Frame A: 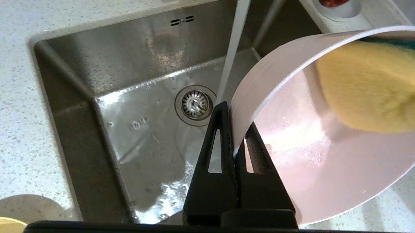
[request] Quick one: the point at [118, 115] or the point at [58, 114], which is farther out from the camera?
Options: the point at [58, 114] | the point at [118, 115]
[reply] the point at [118, 115]
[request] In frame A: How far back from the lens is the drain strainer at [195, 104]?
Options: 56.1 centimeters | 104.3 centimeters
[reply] 56.1 centimeters
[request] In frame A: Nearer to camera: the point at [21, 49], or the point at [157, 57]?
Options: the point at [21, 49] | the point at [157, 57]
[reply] the point at [21, 49]
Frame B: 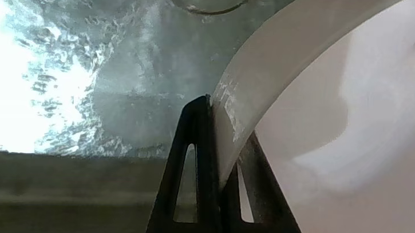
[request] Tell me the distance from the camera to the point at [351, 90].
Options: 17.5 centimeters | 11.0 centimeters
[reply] 17.5 centimeters
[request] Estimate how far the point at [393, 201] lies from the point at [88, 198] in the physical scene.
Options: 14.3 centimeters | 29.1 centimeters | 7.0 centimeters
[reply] 29.1 centimeters
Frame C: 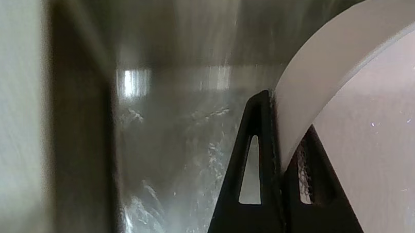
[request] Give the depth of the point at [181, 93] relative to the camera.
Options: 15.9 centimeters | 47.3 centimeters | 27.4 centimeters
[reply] 47.3 centimeters
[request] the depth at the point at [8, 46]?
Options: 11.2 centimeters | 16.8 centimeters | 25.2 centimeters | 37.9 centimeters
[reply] 25.2 centimeters
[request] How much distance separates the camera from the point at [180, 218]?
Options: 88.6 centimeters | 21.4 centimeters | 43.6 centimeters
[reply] 43.6 centimeters
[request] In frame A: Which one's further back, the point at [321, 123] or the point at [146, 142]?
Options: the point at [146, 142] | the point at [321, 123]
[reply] the point at [146, 142]
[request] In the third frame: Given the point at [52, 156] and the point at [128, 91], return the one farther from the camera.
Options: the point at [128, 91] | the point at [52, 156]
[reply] the point at [128, 91]
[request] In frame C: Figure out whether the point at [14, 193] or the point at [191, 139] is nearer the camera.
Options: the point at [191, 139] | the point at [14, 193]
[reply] the point at [14, 193]
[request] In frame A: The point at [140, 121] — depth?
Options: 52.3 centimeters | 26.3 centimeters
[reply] 52.3 centimeters
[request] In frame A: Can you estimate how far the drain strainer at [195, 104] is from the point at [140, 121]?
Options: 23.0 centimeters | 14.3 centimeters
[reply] 14.3 centimeters
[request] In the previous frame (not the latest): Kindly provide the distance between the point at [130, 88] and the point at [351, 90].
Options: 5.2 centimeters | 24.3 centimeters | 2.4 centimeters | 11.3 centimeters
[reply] 24.3 centimeters
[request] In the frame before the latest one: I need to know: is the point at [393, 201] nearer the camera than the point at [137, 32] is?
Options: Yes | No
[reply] Yes
